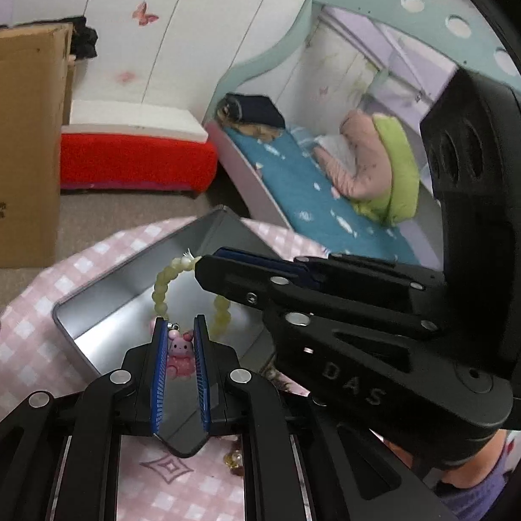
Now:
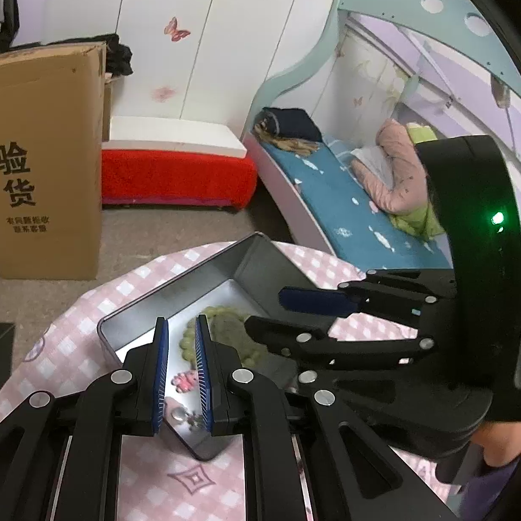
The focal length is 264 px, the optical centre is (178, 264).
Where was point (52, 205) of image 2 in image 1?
[10, 190]
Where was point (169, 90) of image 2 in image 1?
[132, 74]
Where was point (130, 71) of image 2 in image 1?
[94, 54]
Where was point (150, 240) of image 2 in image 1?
[108, 225]
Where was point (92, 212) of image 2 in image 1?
[51, 197]
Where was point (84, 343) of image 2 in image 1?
[42, 324]
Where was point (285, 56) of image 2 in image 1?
[253, 44]
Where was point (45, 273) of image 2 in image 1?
[4, 262]
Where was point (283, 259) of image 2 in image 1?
[248, 233]
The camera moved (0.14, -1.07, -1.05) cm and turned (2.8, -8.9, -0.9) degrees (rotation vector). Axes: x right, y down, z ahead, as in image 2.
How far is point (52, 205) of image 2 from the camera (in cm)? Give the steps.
In image 1: (10, 190)
Lens distortion: too large to triangulate
Depth by eye ≈ 72.5 cm
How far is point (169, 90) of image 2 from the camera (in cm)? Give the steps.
In image 1: (132, 74)
Lens distortion: too large to triangulate
Depth by eye ≈ 112.3 cm
